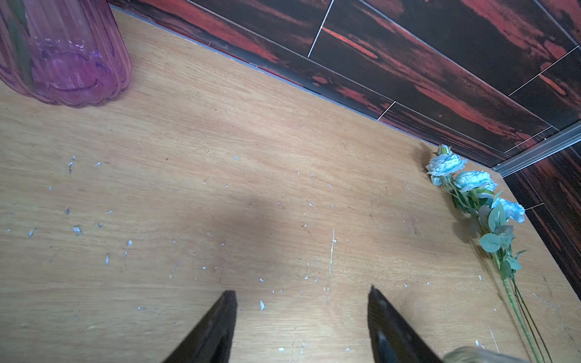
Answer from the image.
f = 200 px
### Are my fingertips within 50 cm of the purple vase? (Y/N)
Y

